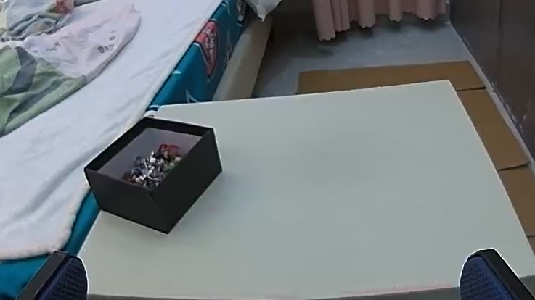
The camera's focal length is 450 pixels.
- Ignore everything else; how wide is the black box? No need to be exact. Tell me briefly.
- The span of the black box from edge to edge is 0.14 m.
